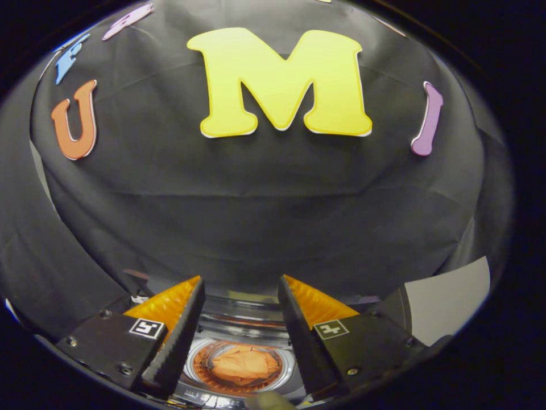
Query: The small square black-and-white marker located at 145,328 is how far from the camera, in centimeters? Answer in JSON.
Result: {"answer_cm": 5.0}
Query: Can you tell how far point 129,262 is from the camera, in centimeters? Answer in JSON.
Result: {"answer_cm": 63.7}
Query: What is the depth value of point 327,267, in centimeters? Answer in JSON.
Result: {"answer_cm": 66.7}
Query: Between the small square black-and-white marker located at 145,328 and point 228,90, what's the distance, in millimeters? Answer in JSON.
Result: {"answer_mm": 399}
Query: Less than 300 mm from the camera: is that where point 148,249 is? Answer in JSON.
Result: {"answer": false}
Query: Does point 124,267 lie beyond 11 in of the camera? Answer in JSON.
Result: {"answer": true}
